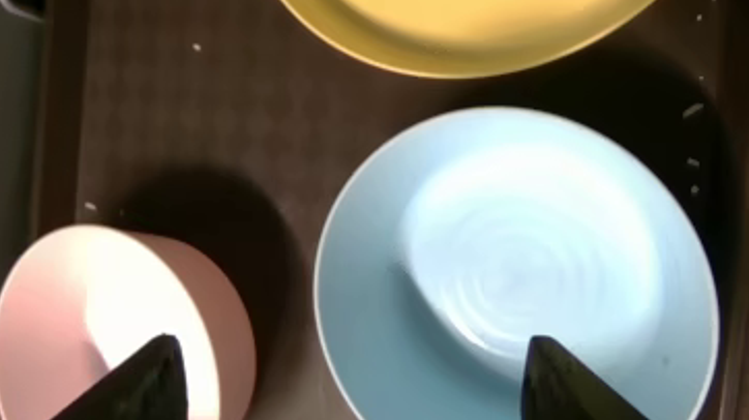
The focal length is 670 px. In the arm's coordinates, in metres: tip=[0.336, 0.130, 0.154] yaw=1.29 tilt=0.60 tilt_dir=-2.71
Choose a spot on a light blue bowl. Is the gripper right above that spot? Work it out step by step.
Light blue bowl: at (510, 234)
Where the gripper would land: (525, 253)
Offset right in the picture ≈ -0.005 m
Offset up in the picture ≈ 0.006 m
Picture right, in the arm's axes = (cos(yaw), sin(yaw)) = (cos(1.29), sin(1.29)) = (0.277, 0.961)
Picture up, in the arm's axes = (-sin(yaw), cos(yaw)) = (-0.961, 0.277)
Move = offset right × picture right + offset up × picture up = -0.005 × (0.277, 0.961) + 0.006 × (-0.961, 0.277) = (-0.007, -0.003) m
Target = tip + move = (0.336, 0.130) + (-0.007, -0.003) = (0.329, 0.127) m
Distance to move = √((-0.007)² + (-0.003)²) = 0.008 m
Lined up (within 0.02 m)? 0.008 < 0.02, so yes
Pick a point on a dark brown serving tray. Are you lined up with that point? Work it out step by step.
Dark brown serving tray: at (216, 118)
Where the gripper would land: (525, 253)
Offset right in the picture ≈ -0.133 m
Offset up in the picture ≈ 0.049 m
Picture right, in the arm's axes = (cos(yaw), sin(yaw)) = (cos(1.29), sin(1.29)) = (0.277, 0.961)
Picture up, in the arm's axes = (-sin(yaw), cos(yaw)) = (-0.961, 0.277)
Move = offset right × picture right + offset up × picture up = -0.133 × (0.277, 0.961) + 0.049 × (-0.961, 0.277) = (-0.084, -0.114) m
Target = tip + move = (0.336, 0.130) + (-0.084, -0.114) = (0.252, 0.016) m
Distance to move = √((-0.084)² + (-0.114)²) = 0.142 m
Lined up (within 0.02 m)? 0.142 ≥ 0.02, so no
